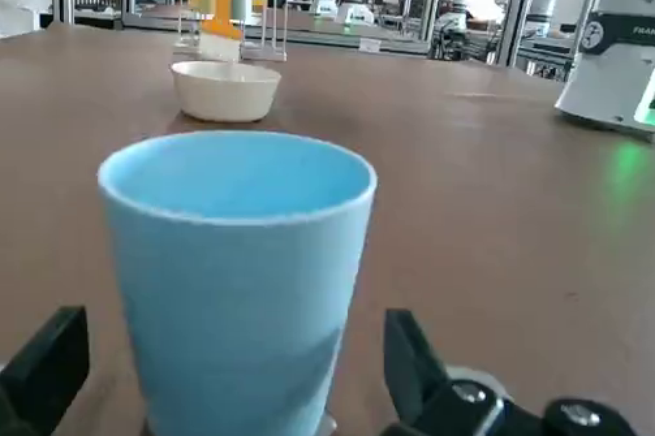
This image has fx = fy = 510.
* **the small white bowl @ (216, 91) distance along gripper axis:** 0.355m
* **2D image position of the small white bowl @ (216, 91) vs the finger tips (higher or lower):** higher
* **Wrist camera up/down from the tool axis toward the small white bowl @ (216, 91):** up
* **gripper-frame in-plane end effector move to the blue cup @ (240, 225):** 0.003m to the right and 0.041m up
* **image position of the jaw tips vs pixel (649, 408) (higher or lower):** higher
